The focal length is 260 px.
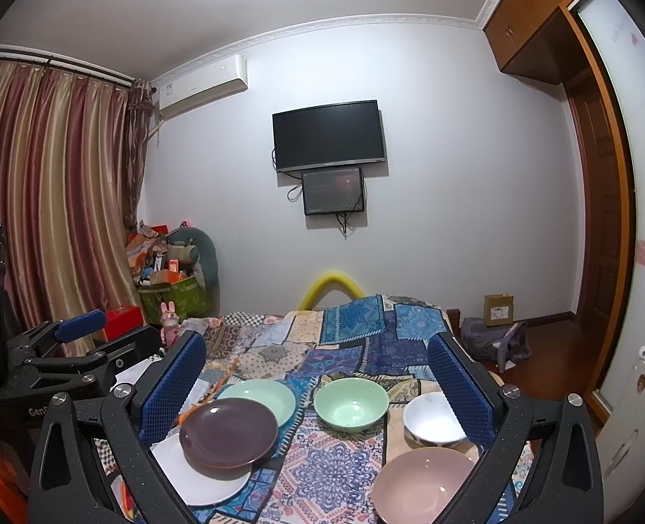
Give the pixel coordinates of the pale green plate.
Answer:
(261, 399)

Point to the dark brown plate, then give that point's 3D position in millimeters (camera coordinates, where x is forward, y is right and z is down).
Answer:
(228, 431), at (416, -181, 331)

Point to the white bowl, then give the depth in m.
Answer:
(431, 419), 0.421 m

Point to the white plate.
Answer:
(198, 479)

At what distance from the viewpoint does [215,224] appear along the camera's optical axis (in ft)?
6.36

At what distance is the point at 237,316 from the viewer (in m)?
1.30

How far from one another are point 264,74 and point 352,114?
0.82m

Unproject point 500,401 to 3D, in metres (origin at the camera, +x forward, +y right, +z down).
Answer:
(0.066, 0.061, 0.047)

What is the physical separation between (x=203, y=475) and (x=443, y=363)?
0.46 meters

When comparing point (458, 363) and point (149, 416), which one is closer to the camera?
point (149, 416)

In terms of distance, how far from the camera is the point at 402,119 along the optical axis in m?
1.56

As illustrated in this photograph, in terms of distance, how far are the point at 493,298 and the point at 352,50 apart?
1976mm

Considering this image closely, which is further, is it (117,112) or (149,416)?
(117,112)

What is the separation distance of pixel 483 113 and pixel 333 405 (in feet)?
6.59

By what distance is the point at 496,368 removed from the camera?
1.30 metres

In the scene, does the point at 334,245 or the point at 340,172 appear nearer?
the point at 340,172

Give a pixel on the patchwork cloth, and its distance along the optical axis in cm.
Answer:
[335,461], 35.0 cm

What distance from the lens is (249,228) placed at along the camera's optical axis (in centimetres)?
189.8

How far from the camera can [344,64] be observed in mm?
1540

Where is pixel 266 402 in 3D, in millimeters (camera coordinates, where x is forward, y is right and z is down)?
(539, -127, 323)

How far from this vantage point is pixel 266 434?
40.7cm

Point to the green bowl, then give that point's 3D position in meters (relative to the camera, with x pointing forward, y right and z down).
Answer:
(350, 404), at (0.508, 0.061, 0.303)

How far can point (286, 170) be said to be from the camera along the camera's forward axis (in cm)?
170.7
